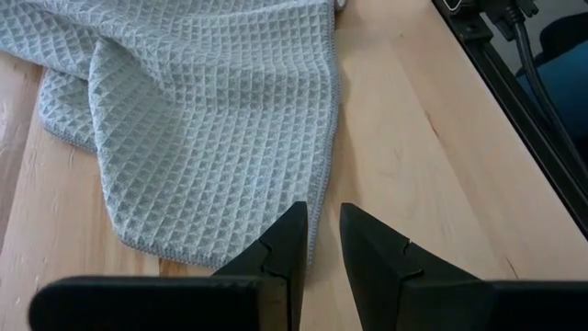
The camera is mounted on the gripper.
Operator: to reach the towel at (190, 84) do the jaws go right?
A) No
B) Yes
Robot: A
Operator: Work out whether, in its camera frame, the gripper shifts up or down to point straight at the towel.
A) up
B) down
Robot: A
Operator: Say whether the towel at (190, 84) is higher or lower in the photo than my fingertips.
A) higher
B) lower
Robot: A
